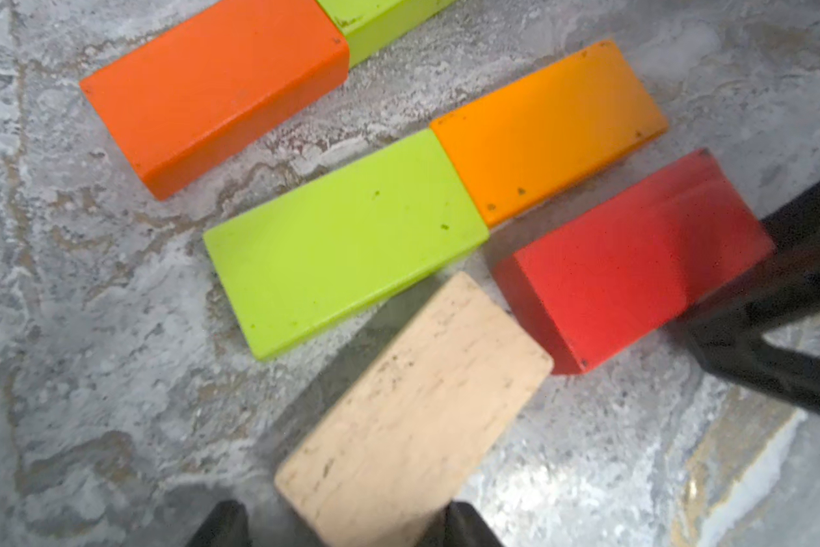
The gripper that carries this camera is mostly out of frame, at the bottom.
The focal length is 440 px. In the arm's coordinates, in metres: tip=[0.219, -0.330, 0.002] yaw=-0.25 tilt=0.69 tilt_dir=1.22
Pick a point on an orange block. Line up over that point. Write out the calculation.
Orange block: at (218, 79)
Going straight down, the gripper lands at: (347, 527)
Gap right in the picture ~ -0.029 m
Gap up in the picture ~ 0.090 m
Picture right, in the arm's axes = (cos(yaw), sin(yaw)) = (cos(-0.25), sin(-0.25)) = (0.969, -0.247)
Picture up, in the arm's axes = (-sin(yaw), cos(yaw)) = (0.247, 0.969)
Move = gap right * picture right + gap up * picture up = -0.029 * (0.969, -0.247) + 0.090 * (0.247, 0.969) = (-0.006, 0.094) m
New position = tip + move = (0.219, -0.330) + (-0.006, 0.094) = (0.213, -0.236) m
Length of the move = sqrt((-0.006)**2 + 0.094**2) = 0.094 m
Lined up to begin with (within 0.02 m)? 0.094 >= 0.02, so no
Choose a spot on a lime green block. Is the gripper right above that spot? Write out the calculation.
Lime green block: at (341, 235)
Going straight down, the gripper lands at: (347, 527)
Gap right in the picture ~ -0.002 m
Gap up in the picture ~ 0.056 m
Picture right, in the arm's axes = (cos(yaw), sin(yaw)) = (cos(-0.25), sin(-0.25)) = (0.969, -0.247)
Picture up, in the arm's axes = (-sin(yaw), cos(yaw)) = (0.247, 0.969)
Move = gap right * picture right + gap up * picture up = -0.002 * (0.969, -0.247) + 0.056 * (0.247, 0.969) = (0.012, 0.055) m
New position = tip + move = (0.219, -0.330) + (0.012, 0.055) = (0.231, -0.275) m
Length of the move = sqrt(0.012**2 + 0.055**2) = 0.056 m
Lined up (within 0.02 m)? 0.056 >= 0.02, so no
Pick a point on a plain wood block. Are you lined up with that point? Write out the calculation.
Plain wood block: at (413, 427)
Going straight down, the gripper lands at: (347, 527)
Gap right in the picture ~ 0.012 m
Gap up in the picture ~ 0.021 m
Picture right, in the arm's axes = (cos(yaw), sin(yaw)) = (cos(-0.25), sin(-0.25)) = (0.969, -0.247)
Picture up, in the arm's axes = (-sin(yaw), cos(yaw)) = (0.247, 0.969)
Move = gap right * picture right + gap up * picture up = 0.012 * (0.969, -0.247) + 0.021 * (0.247, 0.969) = (0.017, 0.017) m
New position = tip + move = (0.219, -0.330) + (0.017, 0.017) = (0.236, -0.313) m
Length of the move = sqrt(0.017**2 + 0.017**2) = 0.024 m
Lined up (within 0.02 m)? 0.024 >= 0.02, so no
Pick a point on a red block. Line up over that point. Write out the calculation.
Red block: at (631, 258)
Going straight down, the gripper lands at: (347, 527)
Gap right in the picture ~ 0.059 m
Gap up in the picture ~ 0.052 m
Picture right, in the arm's axes = (cos(yaw), sin(yaw)) = (cos(-0.25), sin(-0.25)) = (0.969, -0.247)
Picture up, in the arm's axes = (-sin(yaw), cos(yaw)) = (0.247, 0.969)
Move = gap right * picture right + gap up * picture up = 0.059 * (0.969, -0.247) + 0.052 * (0.247, 0.969) = (0.070, 0.036) m
New position = tip + move = (0.219, -0.330) + (0.070, 0.036) = (0.289, -0.294) m
Length of the move = sqrt(0.070**2 + 0.036**2) = 0.079 m
Lined up to begin with (within 0.02 m)? 0.079 >= 0.02, so no
